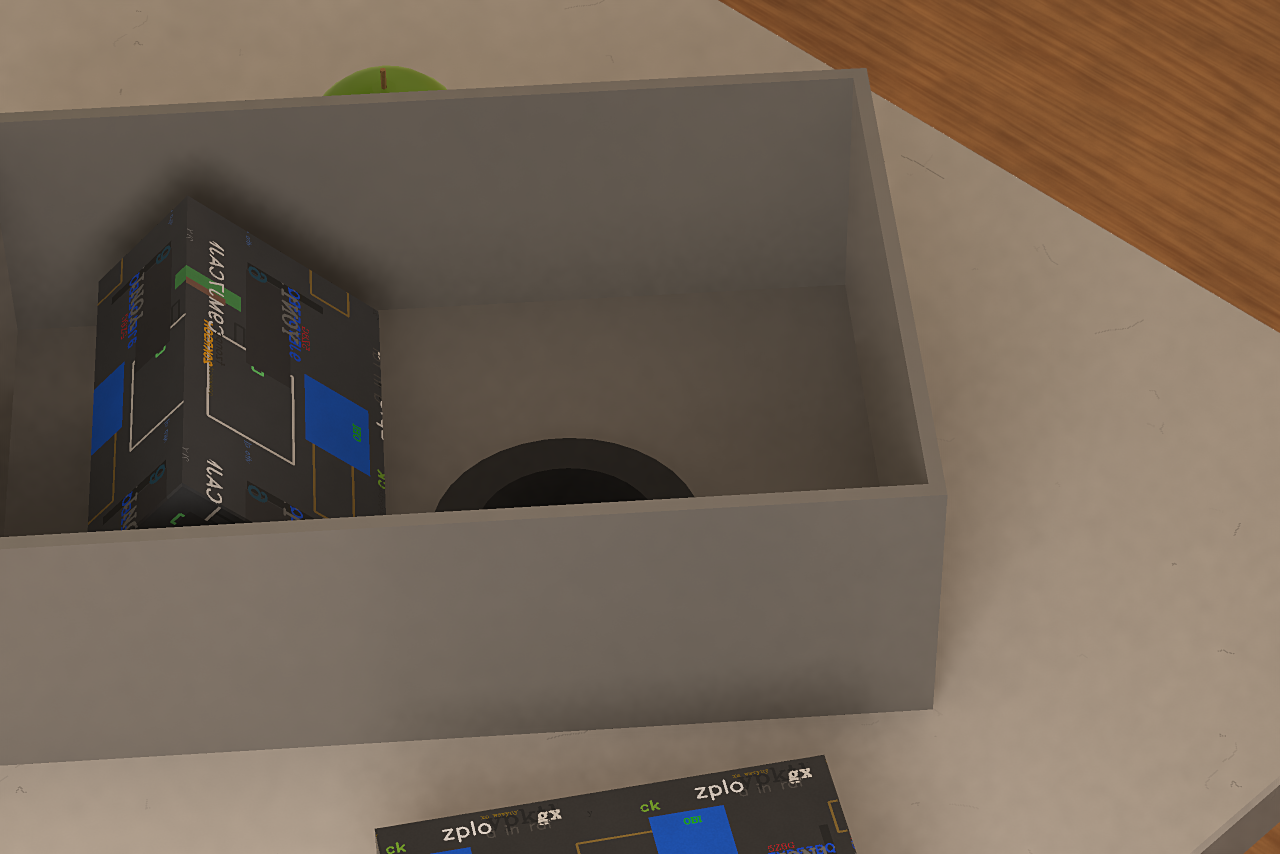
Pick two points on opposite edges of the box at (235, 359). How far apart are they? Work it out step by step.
Real size ≈ 12.1 cm
Endpoints: (95, 365), (379, 354)
Size in pixels = √((379 − 95)² + (365 − 354)²) = 284 px
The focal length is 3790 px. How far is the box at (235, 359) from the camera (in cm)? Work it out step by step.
Distance from the camera = focal length × real size ÷ size in pixels = 3790 × 12.1 ÷ 284 = 161.5 cm
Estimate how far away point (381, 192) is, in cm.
163.3
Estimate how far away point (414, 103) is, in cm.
160.0
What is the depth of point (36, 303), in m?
1.661
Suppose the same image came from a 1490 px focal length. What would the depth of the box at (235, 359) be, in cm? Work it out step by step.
Distance from the camera = focal length × real size ÷ size in pixels = 1490 × 12.1 ÷ 284 = 63.5 cm
